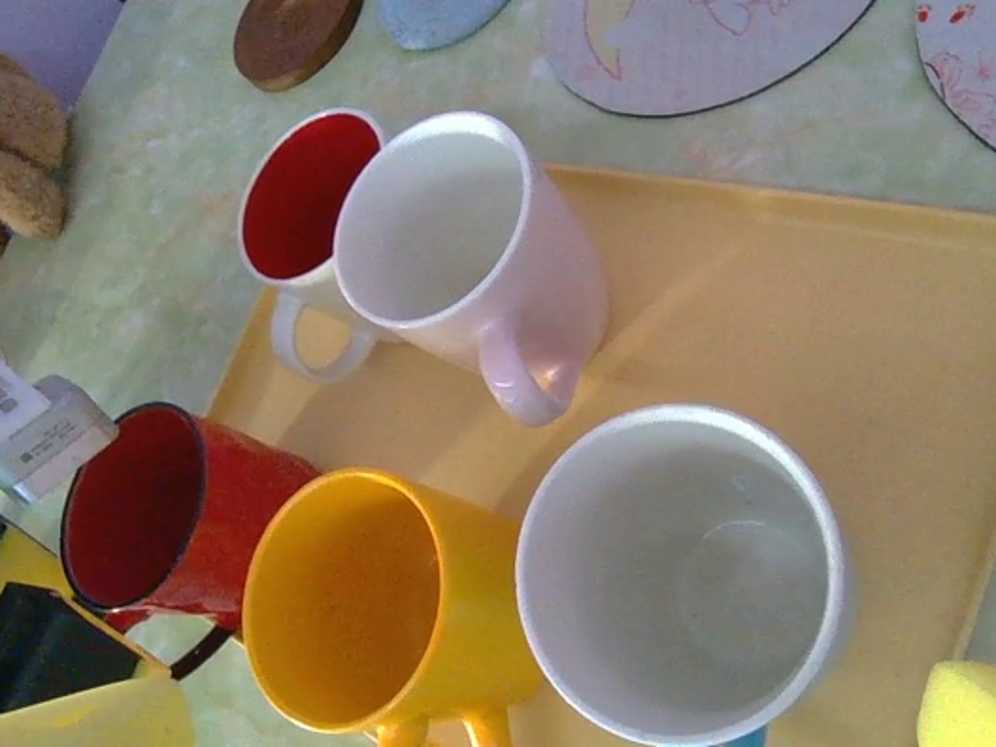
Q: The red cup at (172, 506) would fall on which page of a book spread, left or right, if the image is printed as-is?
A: left
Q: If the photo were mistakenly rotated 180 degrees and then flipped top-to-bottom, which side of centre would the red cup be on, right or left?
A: right
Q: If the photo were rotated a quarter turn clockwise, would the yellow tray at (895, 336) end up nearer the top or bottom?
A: bottom
